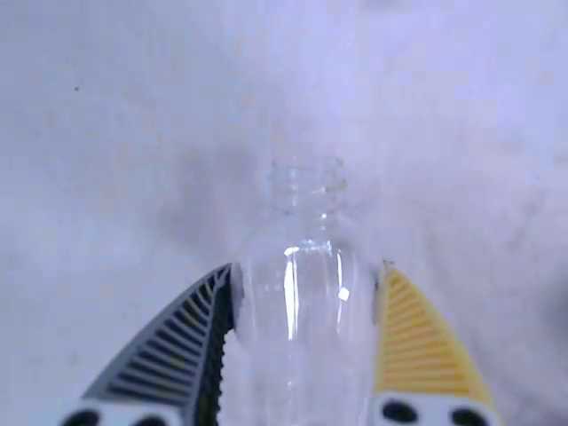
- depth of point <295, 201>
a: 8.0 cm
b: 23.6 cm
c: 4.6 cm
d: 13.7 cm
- d
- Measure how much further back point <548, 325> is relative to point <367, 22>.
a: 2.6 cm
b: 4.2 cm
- a
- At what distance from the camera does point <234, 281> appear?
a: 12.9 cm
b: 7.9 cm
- a
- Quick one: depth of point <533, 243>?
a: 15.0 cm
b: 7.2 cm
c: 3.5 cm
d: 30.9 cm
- a
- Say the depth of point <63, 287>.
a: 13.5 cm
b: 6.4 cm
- a
